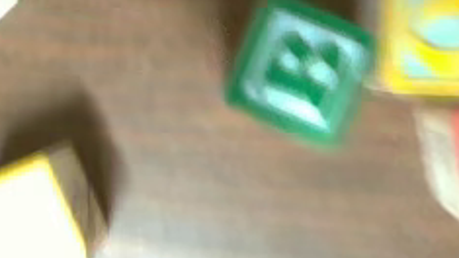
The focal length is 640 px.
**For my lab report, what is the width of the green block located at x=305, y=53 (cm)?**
3.1 centimetres

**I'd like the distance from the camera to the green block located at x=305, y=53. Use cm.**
Around 15.5 centimetres.

